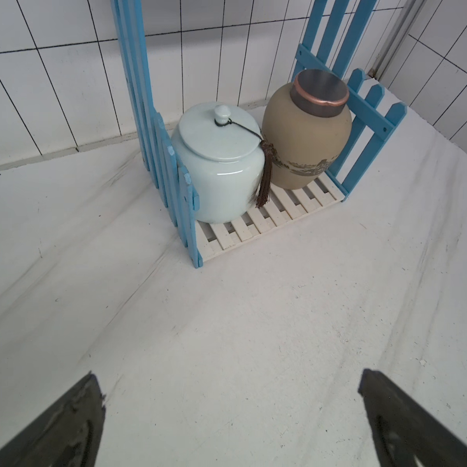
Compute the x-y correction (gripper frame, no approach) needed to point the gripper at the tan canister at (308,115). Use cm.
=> right by 10.6 centimetres; up by 6.3 centimetres
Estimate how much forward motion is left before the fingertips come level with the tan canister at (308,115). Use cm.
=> 29.9 centimetres
